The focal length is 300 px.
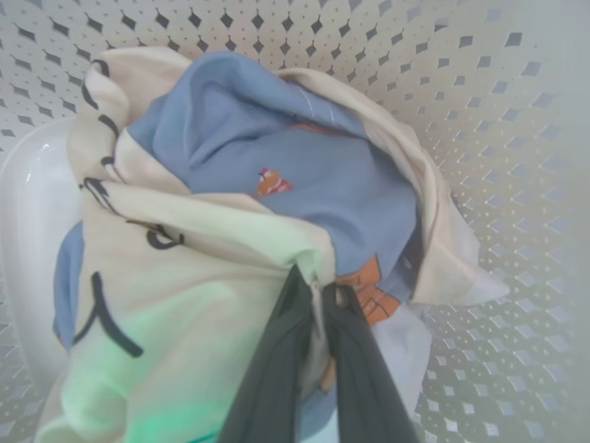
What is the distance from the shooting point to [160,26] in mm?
128

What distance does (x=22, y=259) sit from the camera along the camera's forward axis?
173mm

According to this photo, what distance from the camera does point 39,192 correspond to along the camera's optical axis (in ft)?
0.56

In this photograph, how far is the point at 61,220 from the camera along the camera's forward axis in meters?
0.17

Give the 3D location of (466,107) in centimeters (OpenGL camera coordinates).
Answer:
(8.4, 5.6, -13.8)

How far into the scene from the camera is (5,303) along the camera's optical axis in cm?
17.0

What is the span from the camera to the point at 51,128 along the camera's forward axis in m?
0.17

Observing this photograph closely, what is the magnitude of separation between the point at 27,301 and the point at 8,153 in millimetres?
80

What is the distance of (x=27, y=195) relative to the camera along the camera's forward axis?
171mm

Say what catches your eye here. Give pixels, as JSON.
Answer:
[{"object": "cream cloth", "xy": [178, 271]}]

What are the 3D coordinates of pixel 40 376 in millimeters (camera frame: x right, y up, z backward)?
(-141, -86, -174)

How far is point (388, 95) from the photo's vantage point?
16.7 centimetres

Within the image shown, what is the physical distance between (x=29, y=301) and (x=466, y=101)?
25.4 centimetres

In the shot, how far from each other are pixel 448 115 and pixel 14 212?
0.781ft

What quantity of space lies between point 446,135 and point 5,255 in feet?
0.82
